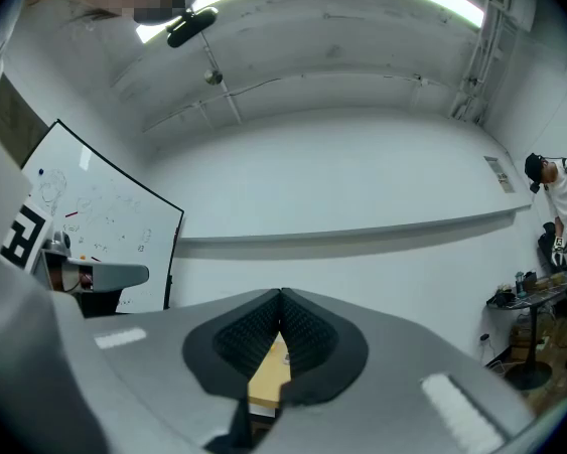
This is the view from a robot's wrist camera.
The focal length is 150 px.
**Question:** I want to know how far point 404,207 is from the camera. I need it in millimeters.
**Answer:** Close to 907 millimeters.

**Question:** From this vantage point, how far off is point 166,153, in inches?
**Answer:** Somewhere near 71.9 inches.

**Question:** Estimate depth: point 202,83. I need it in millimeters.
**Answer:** Estimated at 1265 millimeters.

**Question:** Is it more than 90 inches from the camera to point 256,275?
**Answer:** no

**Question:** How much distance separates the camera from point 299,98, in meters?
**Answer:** Depth: 1.393 meters.

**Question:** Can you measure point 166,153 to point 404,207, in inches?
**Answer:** 117.2 inches or so.

